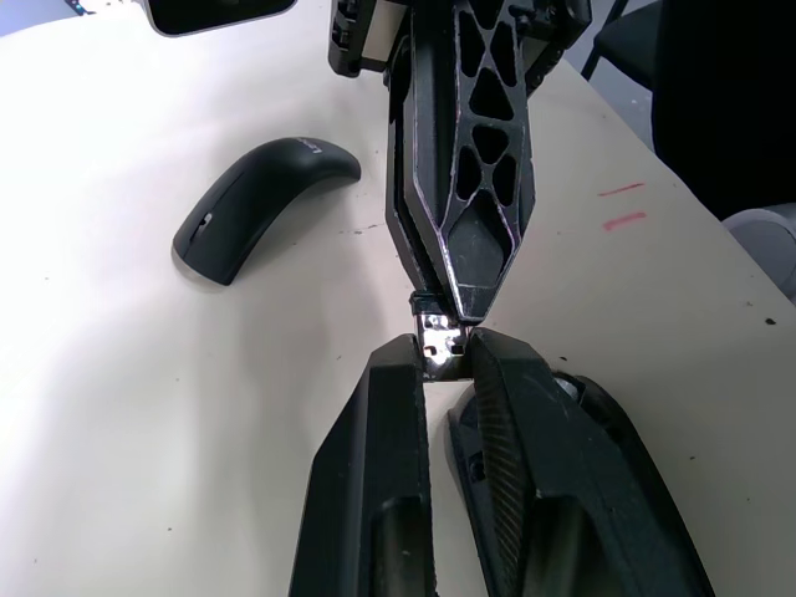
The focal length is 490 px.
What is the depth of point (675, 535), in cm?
13.1
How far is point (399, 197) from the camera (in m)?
0.11
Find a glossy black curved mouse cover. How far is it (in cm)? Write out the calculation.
Pixel: (217, 236)
Edges: (185, 261), (330, 143)
Apparent size = √((330 - 185)² + (261 - 143)²) = 187 px
Physical size ≈ 10.1 cm
Depth = focal length · physical size / apparent size = 490 · 10.1 / 187 = 26.5 cm
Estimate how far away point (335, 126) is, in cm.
32.1
